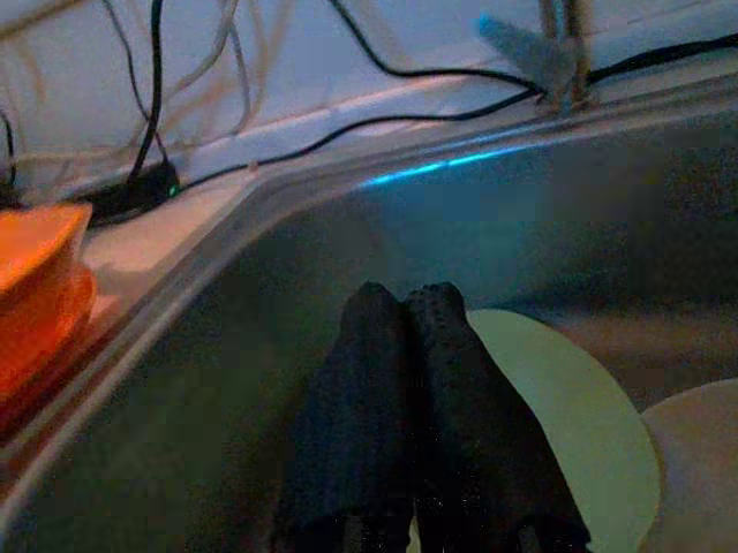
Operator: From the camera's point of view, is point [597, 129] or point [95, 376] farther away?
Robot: point [597, 129]
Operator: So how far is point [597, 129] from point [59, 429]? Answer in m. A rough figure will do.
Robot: 0.37
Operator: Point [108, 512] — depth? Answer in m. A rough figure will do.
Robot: 0.22
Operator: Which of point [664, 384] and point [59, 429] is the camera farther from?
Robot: point [664, 384]
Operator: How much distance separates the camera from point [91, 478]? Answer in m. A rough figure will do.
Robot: 0.22
